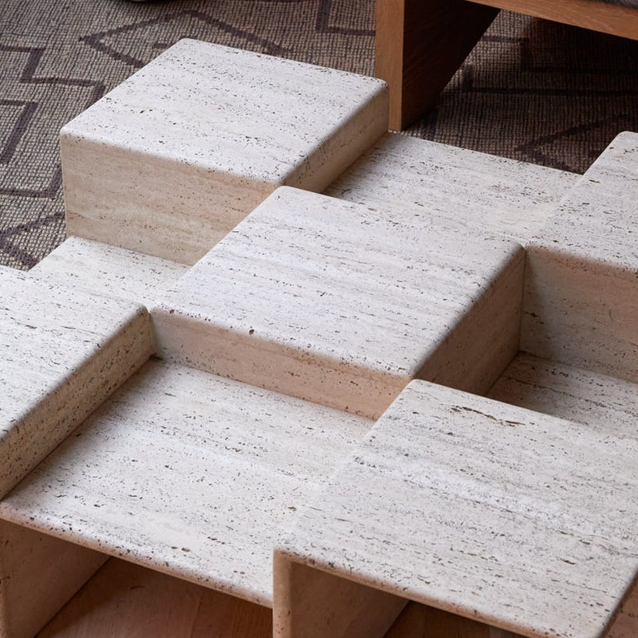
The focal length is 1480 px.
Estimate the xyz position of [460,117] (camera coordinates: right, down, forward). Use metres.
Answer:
(0.21, -0.30, 2.18)

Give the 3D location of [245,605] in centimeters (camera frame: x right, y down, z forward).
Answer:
(-7, 27, 138)

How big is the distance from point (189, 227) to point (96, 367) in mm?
311

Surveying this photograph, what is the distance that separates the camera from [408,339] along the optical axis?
1.30 metres

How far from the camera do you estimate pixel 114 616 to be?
4.49ft

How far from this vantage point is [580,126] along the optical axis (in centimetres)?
214

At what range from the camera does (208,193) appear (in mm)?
1552

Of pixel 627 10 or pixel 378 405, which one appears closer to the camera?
pixel 378 405

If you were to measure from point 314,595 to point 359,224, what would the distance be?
44cm

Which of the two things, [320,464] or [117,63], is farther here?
[117,63]

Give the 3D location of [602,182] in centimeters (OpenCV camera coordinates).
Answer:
(29, -14, 151)

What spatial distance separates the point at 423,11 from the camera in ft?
6.90

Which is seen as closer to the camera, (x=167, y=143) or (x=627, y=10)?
(x=167, y=143)

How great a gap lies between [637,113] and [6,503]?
1264mm

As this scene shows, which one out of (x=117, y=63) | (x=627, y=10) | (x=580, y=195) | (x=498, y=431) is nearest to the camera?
(x=498, y=431)

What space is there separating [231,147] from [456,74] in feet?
2.68

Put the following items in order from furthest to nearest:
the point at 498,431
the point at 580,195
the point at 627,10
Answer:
the point at 627,10
the point at 580,195
the point at 498,431

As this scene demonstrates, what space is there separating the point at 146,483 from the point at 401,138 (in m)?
0.63

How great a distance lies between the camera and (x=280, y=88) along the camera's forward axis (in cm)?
168

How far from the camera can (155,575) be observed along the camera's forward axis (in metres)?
1.42

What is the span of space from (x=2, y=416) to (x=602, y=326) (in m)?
0.59

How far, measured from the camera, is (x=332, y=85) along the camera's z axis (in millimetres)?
1683

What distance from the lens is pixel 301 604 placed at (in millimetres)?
1133
